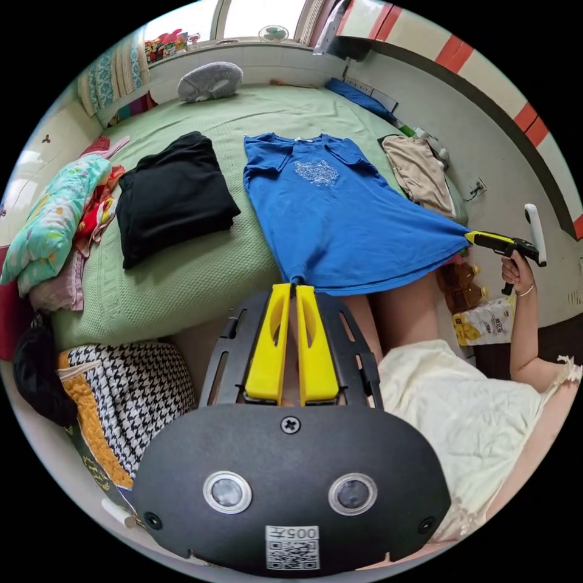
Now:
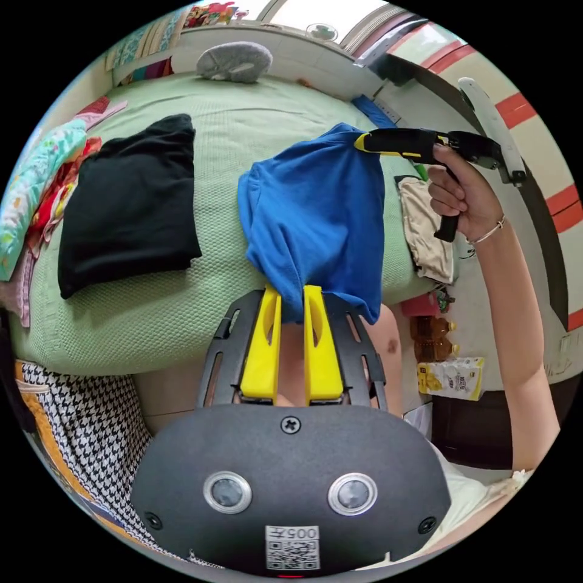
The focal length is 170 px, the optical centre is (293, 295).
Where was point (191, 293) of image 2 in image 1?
[236, 242]
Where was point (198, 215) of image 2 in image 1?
[231, 192]
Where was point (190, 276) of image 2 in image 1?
[234, 231]
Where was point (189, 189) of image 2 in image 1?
[220, 177]
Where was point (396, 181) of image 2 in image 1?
[379, 142]
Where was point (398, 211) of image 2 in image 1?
[386, 165]
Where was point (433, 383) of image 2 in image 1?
[471, 332]
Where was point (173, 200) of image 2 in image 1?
[212, 184]
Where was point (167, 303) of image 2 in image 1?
[219, 252]
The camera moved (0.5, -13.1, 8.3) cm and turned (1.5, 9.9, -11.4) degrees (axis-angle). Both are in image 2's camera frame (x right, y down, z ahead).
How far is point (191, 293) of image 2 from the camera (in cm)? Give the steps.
Same point in image 1: (236, 242)
Lens distortion: too large to triangulate
Depth: about 24.3 cm
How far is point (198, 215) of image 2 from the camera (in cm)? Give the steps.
Same point in image 1: (231, 192)
Lens distortion: too large to triangulate
Depth: about 25.5 cm
